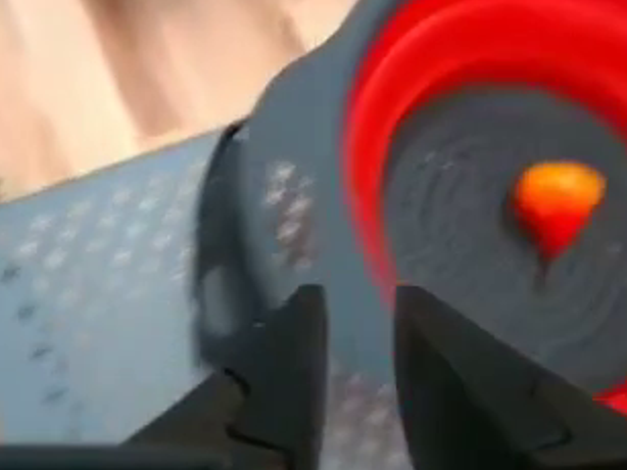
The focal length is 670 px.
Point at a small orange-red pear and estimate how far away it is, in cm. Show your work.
Pixel: (558, 193)
Edges: (531, 232), (577, 164)
Size in the image = √((577 − 531)² + (232 − 164)²) = 82 px
Actual size ≈ 3.4 cm
Depth = focal length × actual size / size in the image = 670 × 3.4 / 82 = 27.8 cm
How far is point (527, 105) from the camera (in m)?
0.29
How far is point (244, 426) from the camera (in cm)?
6.2
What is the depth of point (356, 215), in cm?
19.1
